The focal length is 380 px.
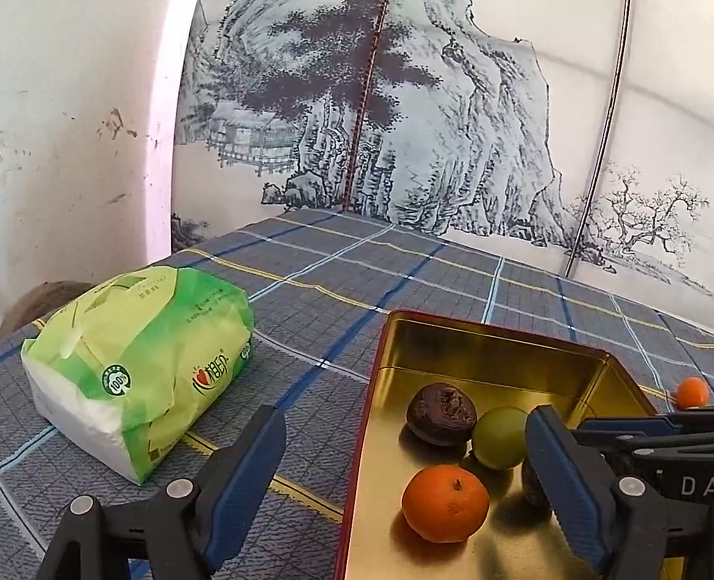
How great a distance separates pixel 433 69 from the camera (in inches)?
25.20

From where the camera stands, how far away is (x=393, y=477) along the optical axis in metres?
0.18

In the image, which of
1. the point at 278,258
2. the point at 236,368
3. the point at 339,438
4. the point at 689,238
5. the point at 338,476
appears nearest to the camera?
the point at 338,476

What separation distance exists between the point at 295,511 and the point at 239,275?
0.929 feet

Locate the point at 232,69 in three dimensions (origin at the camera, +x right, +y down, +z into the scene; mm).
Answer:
(-303, -509, 735)

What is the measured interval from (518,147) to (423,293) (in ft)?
1.45

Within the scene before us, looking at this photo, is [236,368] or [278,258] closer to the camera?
[236,368]

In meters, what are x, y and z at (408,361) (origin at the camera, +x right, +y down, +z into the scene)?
(0.036, 0.051, 0.262)

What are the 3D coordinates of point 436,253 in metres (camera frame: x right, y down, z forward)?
(0.122, -0.058, 0.574)

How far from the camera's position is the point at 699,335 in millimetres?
436

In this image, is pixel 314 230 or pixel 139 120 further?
pixel 139 120

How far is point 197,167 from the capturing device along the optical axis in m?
0.85

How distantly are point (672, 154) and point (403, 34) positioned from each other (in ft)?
1.99

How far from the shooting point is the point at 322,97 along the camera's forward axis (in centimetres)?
71.5

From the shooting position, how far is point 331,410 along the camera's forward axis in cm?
22.2

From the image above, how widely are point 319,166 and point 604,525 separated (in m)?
0.80

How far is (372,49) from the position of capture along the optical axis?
651 millimetres

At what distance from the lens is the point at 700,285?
579mm

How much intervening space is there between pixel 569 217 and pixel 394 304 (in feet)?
1.70

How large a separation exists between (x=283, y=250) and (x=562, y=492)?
0.44m

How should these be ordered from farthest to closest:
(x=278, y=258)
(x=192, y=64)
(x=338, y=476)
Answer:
(x=192, y=64) → (x=278, y=258) → (x=338, y=476)

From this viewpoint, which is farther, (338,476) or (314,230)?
(314,230)

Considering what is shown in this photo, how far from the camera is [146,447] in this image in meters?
0.15
